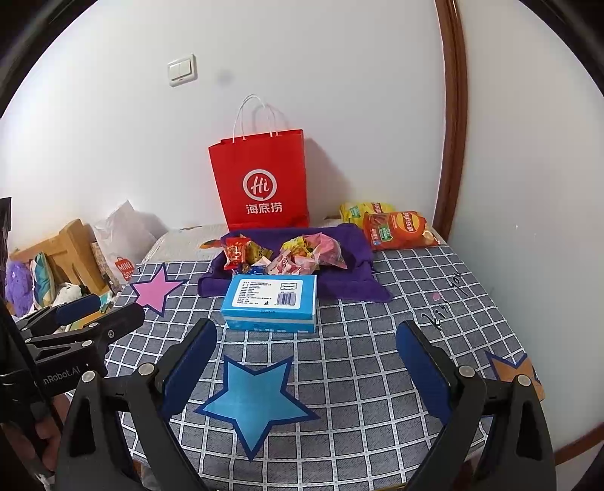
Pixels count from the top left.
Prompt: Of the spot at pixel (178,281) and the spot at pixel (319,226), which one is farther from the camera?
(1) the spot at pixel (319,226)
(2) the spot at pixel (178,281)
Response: 1

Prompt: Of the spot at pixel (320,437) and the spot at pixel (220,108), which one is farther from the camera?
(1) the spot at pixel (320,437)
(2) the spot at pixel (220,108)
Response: 2

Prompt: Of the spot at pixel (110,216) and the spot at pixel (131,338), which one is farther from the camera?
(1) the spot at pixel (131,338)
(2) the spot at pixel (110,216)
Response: 2

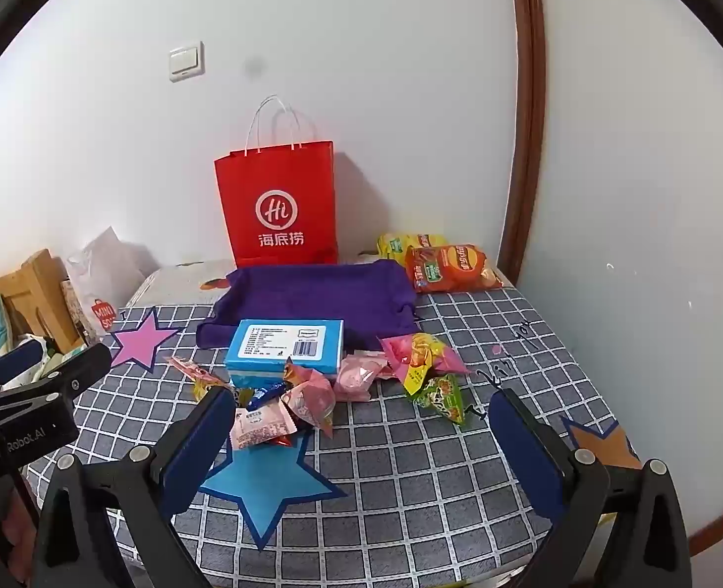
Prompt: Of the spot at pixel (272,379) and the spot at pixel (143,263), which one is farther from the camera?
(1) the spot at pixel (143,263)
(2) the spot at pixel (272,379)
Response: 1

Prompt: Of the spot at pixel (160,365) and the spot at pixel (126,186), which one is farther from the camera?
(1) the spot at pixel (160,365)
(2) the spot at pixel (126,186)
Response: 2

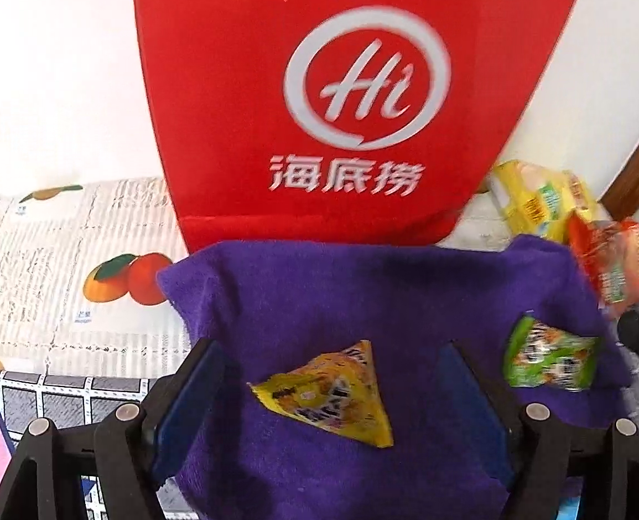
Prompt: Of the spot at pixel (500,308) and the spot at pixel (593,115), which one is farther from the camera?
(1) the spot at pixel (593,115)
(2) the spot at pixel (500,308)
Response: 1

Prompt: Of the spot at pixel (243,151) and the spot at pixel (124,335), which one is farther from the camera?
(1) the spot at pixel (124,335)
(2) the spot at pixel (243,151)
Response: 1

